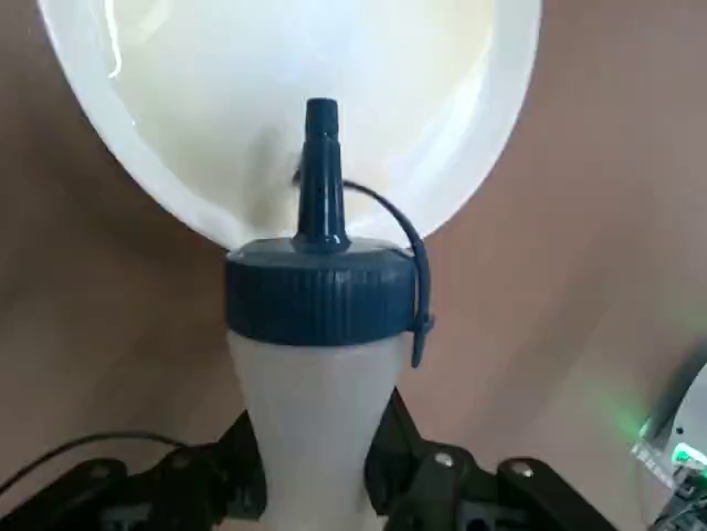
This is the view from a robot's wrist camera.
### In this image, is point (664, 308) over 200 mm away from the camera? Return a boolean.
true

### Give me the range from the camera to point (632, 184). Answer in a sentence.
The camera is 305 mm from point (632, 184).

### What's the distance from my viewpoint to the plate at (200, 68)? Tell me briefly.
Looks like 145 mm.

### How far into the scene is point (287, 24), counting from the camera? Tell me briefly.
154 mm or so.

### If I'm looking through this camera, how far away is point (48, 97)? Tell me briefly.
Roughly 131 mm from the viewpoint.

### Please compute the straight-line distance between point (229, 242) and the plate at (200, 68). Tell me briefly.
About 61 mm.

